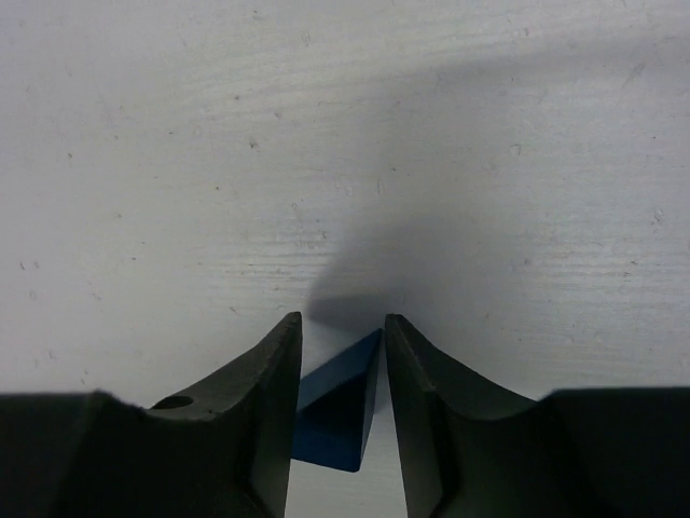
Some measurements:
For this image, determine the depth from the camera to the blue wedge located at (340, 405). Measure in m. 0.135 m.
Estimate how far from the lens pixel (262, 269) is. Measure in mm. 149 mm.
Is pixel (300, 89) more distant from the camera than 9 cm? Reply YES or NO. YES.
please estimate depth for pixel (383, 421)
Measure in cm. 16.0 cm.
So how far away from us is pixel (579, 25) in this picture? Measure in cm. 10.3 cm.
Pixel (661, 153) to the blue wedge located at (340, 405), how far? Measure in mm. 115 mm.
